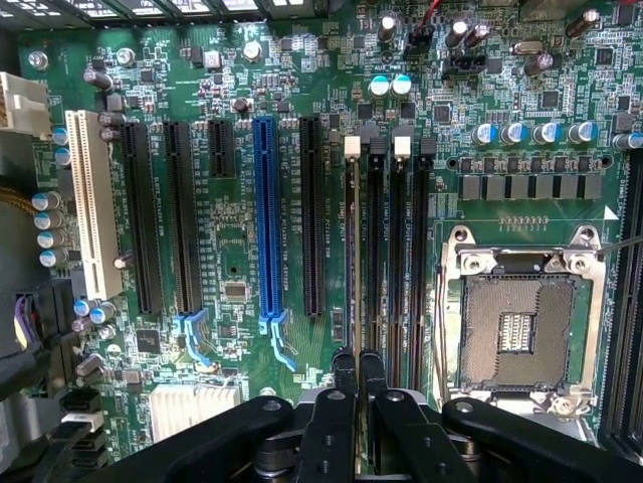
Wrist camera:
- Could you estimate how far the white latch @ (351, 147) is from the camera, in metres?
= 0.16
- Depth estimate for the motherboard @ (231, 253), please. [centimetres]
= 19
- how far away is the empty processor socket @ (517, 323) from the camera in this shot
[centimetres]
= 19
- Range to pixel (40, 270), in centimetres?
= 20
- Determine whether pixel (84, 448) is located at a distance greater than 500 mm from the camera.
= no
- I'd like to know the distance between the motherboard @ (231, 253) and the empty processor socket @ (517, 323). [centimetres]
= 14
